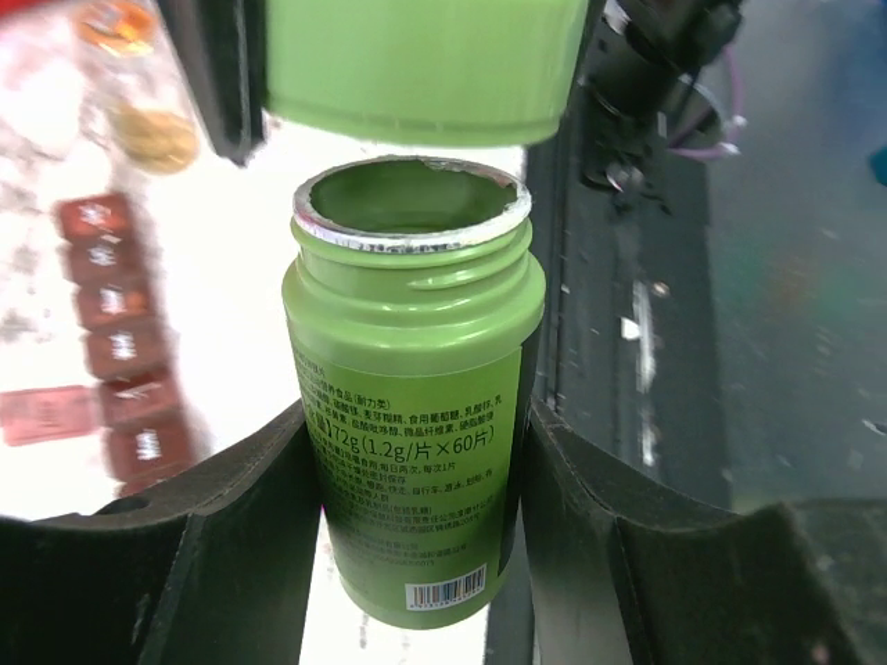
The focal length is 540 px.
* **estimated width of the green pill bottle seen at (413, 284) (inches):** 1.7
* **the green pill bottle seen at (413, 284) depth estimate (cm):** 8.0
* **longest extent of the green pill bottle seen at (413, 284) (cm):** 10.4
